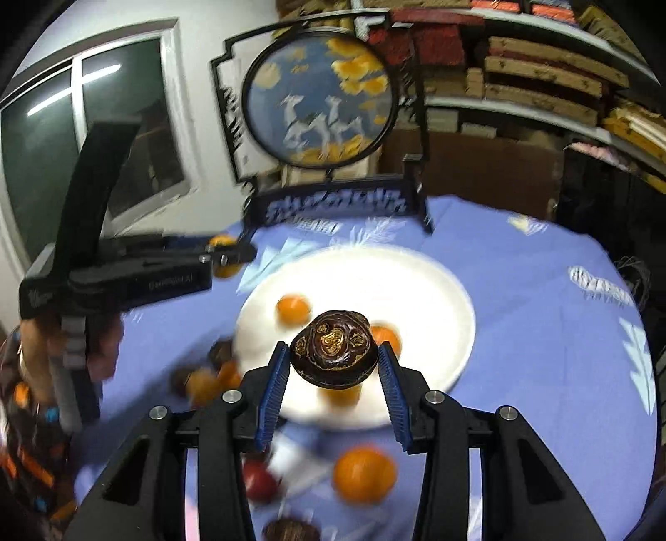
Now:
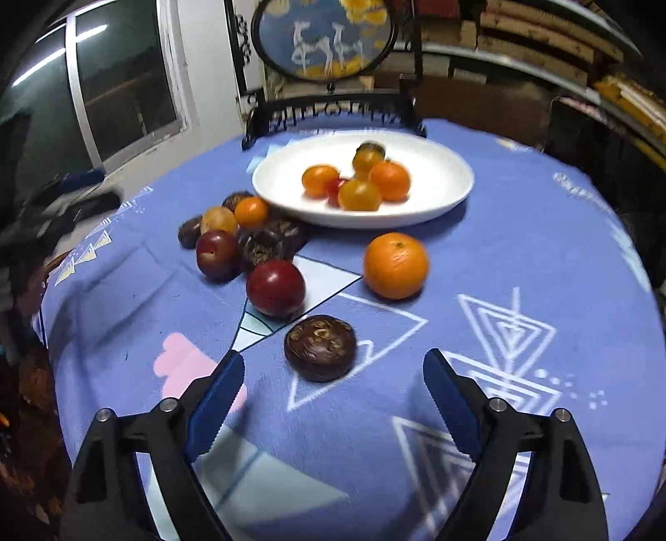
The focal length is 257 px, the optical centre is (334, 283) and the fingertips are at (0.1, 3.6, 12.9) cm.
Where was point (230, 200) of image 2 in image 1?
[215, 353]
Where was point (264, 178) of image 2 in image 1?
[250, 322]
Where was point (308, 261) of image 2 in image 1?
[288, 446]
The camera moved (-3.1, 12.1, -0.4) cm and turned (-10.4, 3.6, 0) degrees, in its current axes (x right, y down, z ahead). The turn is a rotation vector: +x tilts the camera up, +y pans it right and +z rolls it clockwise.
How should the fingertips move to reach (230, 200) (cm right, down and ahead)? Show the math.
Same point in image 1: (215, 353)
Lens distortion: too large to triangulate
Depth ≈ 25.7 cm
Right of the camera ≈ -11.5 cm
Down from the camera ≈ -9.1 cm
From the fingertips = (right, down, depth) − fingertips = (-11.5, -9.1, 25.7) − (0.1, 3.6, 12.9) = (-11.6, -12.7, 12.8) cm
Would closing now pinch that exact spot? no
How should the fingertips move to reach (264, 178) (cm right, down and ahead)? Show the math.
Same point in image 1: (250, 322)
Lens distortion: too large to triangulate
Depth ≈ 27.7 cm
Right of the camera ≈ -8.2 cm
Down from the camera ≈ -12.4 cm
From the fingertips = (right, down, depth) − fingertips = (-8.2, -12.4, 27.7) − (0.1, 3.6, 12.9) = (-8.3, -16.0, 14.8) cm
Would closing now pinch that exact spot? no
